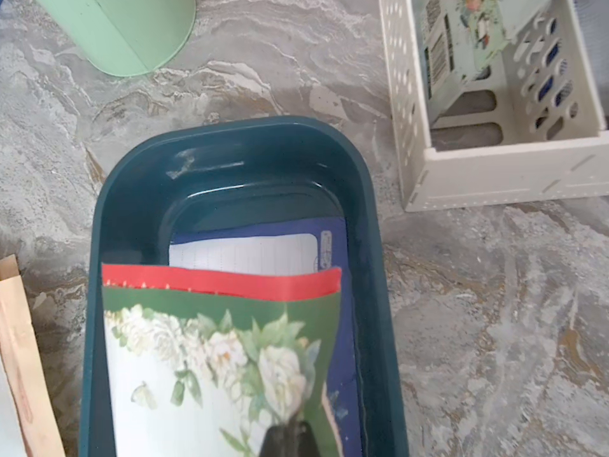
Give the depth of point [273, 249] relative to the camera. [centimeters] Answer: It's roughly 29.6 centimeters from the lens.
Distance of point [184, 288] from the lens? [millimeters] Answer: Around 112 millimeters.
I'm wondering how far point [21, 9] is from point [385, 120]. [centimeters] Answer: Around 35.3 centimeters.
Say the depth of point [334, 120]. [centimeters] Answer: 32.1 centimeters from the camera.
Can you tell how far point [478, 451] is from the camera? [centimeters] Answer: It's roughly 26.5 centimeters from the lens.
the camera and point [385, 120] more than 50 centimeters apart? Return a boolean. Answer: false
